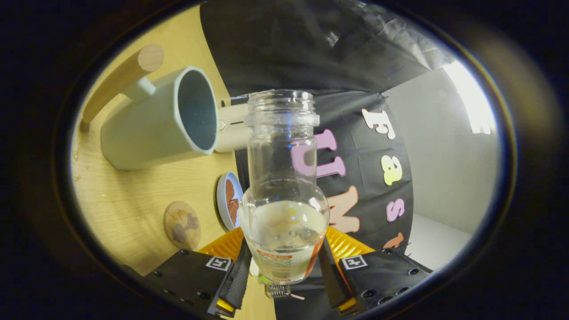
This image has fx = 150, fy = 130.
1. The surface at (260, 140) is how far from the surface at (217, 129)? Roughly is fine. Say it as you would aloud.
Three inches.
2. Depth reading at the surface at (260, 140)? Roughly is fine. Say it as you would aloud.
Three inches.
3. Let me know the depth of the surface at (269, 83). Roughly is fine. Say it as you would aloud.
Thirty-two inches.
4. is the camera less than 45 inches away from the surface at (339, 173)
Yes.
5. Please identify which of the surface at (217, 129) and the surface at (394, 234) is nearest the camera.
The surface at (217, 129).
